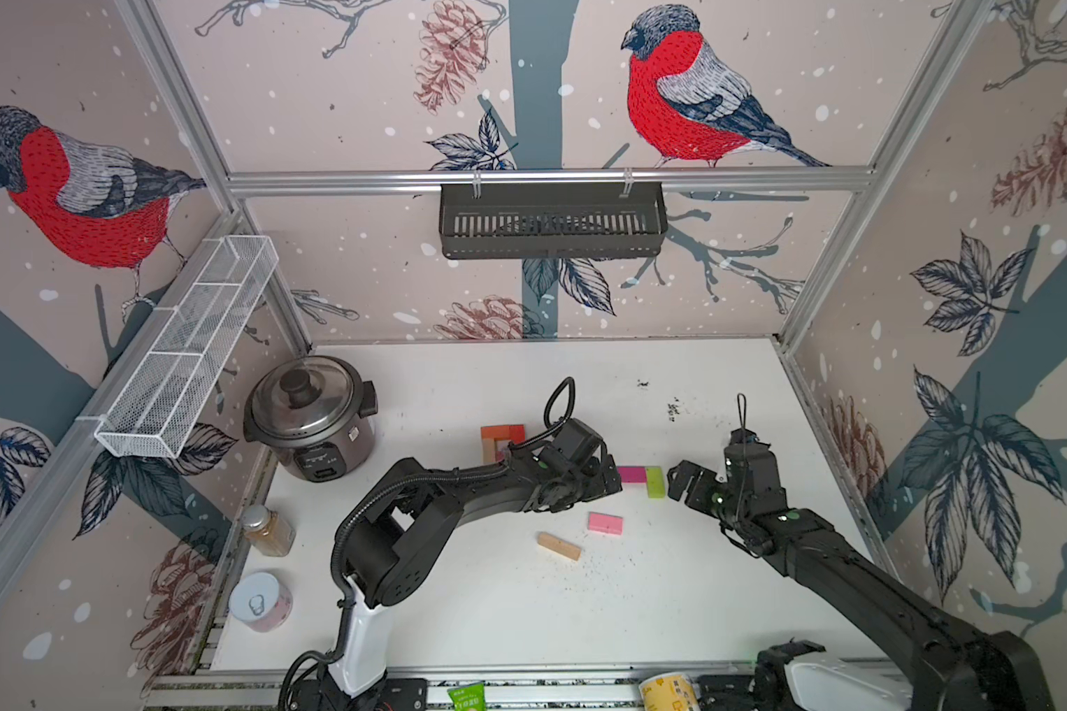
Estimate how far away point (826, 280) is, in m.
1.117
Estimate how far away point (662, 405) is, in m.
1.122
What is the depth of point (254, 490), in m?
1.043
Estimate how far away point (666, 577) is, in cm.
87.9
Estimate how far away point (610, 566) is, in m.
0.893
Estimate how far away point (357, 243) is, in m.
1.081
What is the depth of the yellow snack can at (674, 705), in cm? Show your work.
Opposite edges: (645, 705), (702, 705)
True size ≈ 7.7 cm
Size in pixels = 702 - 645 = 57 px
Focal length ≈ 510 px
Distance = focal length × true size / size in pixels = 510 × 7.7 / 57 = 68.9 cm
